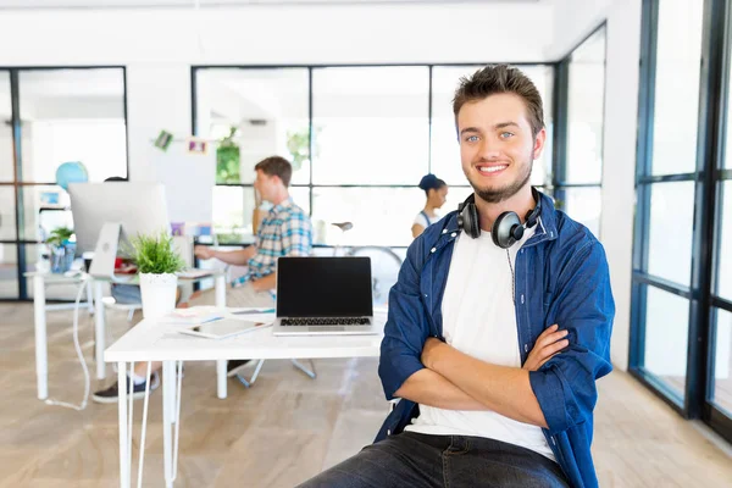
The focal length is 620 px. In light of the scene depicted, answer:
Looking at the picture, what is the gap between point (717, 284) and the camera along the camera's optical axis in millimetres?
3076

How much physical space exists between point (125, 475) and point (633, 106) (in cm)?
354

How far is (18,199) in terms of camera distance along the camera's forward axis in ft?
22.2

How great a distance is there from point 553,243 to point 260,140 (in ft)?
17.7

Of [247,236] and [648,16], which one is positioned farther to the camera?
[247,236]

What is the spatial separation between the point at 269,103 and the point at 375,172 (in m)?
1.31

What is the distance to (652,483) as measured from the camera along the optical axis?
97.7 inches

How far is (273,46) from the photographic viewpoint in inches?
241

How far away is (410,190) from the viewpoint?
6469 millimetres

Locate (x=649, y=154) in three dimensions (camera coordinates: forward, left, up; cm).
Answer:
(385, -175, 55)

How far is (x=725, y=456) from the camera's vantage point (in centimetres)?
273

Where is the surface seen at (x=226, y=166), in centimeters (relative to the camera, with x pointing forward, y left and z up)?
(654, 146, 81)

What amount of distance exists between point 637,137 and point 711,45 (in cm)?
89

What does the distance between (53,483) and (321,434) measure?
116 centimetres

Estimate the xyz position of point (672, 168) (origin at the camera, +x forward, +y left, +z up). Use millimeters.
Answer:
(3533, -1735, 424)

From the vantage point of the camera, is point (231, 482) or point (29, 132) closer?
point (231, 482)

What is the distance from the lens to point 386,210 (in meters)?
6.52

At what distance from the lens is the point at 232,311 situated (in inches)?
92.2

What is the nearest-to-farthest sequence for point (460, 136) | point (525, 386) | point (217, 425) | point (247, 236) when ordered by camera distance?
point (525, 386) → point (460, 136) → point (217, 425) → point (247, 236)

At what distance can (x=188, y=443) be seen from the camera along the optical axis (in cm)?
289

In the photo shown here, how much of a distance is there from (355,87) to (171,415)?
457 centimetres

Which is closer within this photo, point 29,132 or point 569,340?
point 569,340

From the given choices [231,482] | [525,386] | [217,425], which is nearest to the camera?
[525,386]
